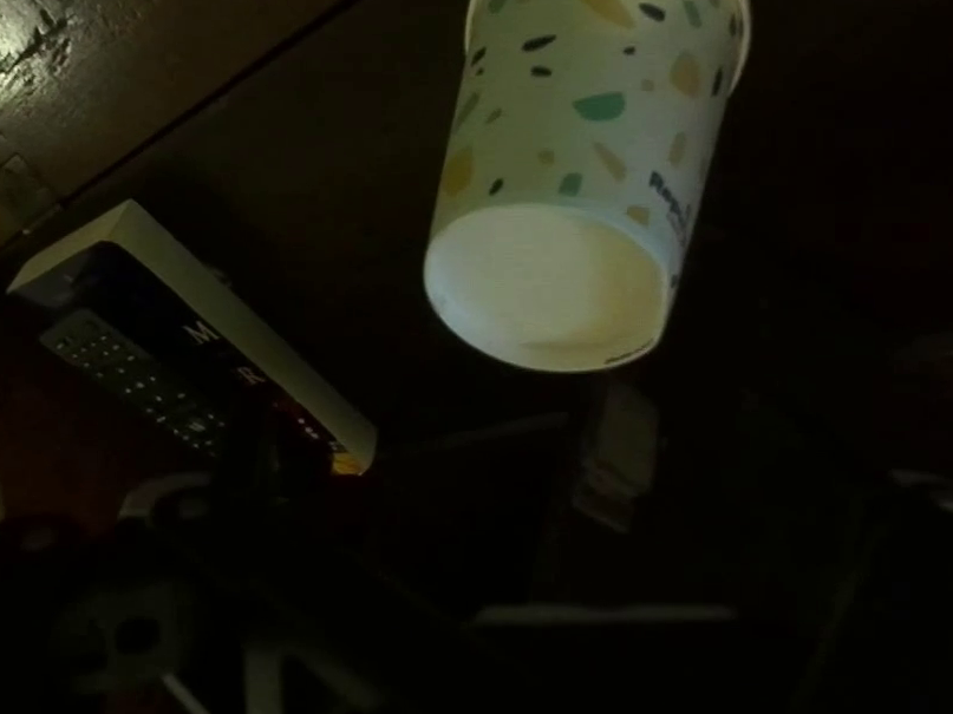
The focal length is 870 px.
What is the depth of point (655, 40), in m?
0.22
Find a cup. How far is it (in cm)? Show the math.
Pixel: (608, 26)
Edges: (460, 97), (707, 171)
Apparent size = sqrt((707 - 460)^2 + (171 - 97)^2) = 258 px
Real size ≈ 6.6 cm
Depth = focal length * real size / apparent size = 870 * 6.6 / 258 = 22.3 cm
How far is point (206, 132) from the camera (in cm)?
37.1
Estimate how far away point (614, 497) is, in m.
0.23
